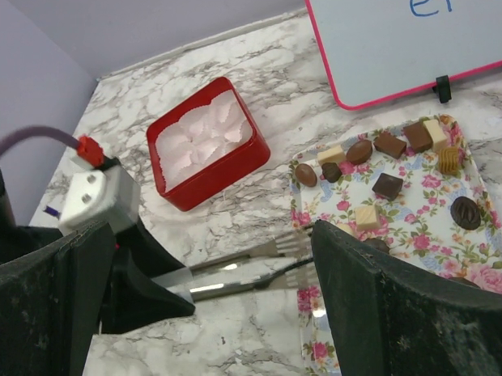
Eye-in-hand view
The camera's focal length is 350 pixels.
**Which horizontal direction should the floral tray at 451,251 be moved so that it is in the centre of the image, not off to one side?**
left

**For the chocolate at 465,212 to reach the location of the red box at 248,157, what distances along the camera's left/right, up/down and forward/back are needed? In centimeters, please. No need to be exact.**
left: 21 centimetres, then up: 7 centimetres, then forward: 17 centimetres

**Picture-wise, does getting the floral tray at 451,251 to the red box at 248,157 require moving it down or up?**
up

